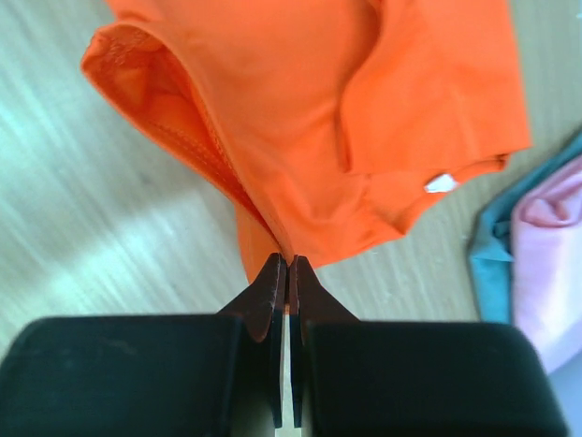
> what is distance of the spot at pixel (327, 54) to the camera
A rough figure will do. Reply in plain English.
Seen from the camera, the spot at pixel (327, 54) lies at a depth of 11 inches.
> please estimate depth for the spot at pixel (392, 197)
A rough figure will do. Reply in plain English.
By my estimate, the spot at pixel (392, 197) is 13 inches from the camera.
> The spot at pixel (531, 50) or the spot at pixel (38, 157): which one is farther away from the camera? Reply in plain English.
Of the two, the spot at pixel (531, 50) and the spot at pixel (38, 157), the farther is the spot at pixel (531, 50).
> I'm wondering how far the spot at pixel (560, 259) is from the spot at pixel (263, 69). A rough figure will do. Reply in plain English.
A string stretched from the spot at pixel (263, 69) to the spot at pixel (560, 259) would measure 12 inches.
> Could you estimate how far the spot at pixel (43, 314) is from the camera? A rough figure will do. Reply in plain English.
From the lens, the spot at pixel (43, 314) is about 9 inches away.
